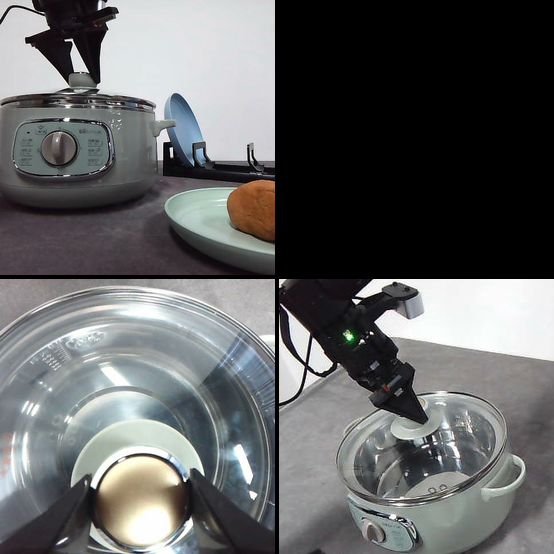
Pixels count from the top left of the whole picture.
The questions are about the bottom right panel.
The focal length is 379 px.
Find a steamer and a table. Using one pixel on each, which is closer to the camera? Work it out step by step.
Steamer: pixel (436, 513), depth ≈ 46.2 cm
Table: pixel (293, 487), depth ≈ 72.1 cm
Compare the depths: 46.2 < 72.1
Answer: steamer
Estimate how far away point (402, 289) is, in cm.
43.4
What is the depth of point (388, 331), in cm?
113.5
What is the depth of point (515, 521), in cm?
57.5
